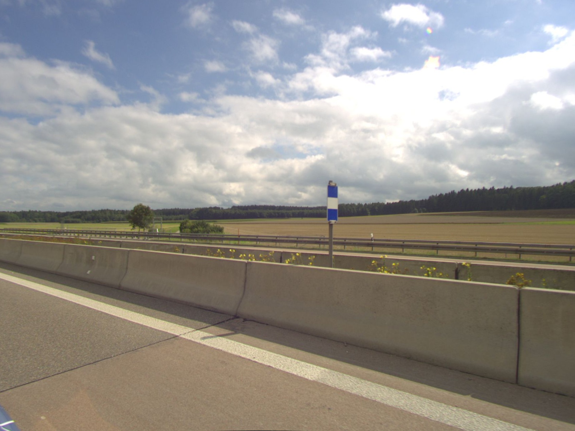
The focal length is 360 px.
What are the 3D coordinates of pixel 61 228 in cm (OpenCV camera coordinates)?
(-3626, 208, 5539)

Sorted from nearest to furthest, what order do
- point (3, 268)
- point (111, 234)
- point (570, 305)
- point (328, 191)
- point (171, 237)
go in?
point (570, 305), point (328, 191), point (3, 268), point (171, 237), point (111, 234)

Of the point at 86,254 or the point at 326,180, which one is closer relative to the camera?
the point at 326,180

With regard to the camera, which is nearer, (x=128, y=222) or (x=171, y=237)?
(x=171, y=237)

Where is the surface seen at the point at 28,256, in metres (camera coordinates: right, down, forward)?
(-8.41, 1.32, 11.13)

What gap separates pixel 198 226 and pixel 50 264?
66605mm

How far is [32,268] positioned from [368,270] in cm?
1011

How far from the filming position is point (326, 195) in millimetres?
5492

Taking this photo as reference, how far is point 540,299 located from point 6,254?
51.1ft

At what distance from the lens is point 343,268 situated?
23.0ft

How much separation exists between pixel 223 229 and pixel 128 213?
23790 mm

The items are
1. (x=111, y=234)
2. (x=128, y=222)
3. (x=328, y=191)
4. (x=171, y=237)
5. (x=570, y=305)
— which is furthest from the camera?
(x=128, y=222)

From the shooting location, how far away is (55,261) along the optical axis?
989 cm

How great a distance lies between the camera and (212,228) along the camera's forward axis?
232ft

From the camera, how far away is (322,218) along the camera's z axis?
5.52 metres

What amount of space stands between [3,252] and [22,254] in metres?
2.06

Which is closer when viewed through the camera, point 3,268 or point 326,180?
point 326,180

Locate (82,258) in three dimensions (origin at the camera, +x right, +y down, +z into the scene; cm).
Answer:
(-520, 106, 877)

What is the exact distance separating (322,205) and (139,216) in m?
78.5

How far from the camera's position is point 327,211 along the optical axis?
18.1 ft

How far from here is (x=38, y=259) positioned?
10.6m

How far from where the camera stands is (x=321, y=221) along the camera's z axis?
5.52m

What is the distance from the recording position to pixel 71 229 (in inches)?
2090
